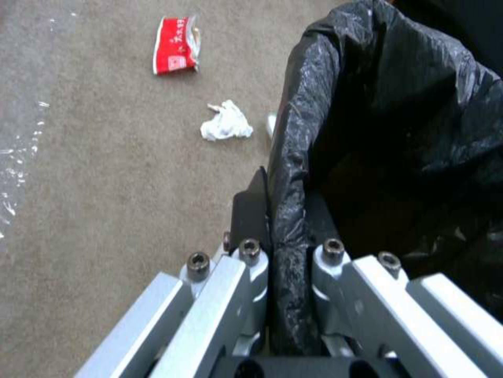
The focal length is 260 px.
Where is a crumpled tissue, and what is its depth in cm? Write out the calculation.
Position in the image: (226, 122)
Opposite edges: (203, 122), (245, 117)
Apparent size = sqrt((245 - 203)^2 + (122 - 117)^2) = 42 px
Physical size ≈ 9.5 cm
Depth = focal length * physical size / apparent size = 260 * 9.5 / 42 = 58.8 cm
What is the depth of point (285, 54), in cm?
79.2
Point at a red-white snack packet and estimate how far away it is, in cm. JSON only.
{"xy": [175, 45], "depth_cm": 57.6}
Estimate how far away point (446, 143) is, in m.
0.17
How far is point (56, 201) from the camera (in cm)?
37.4
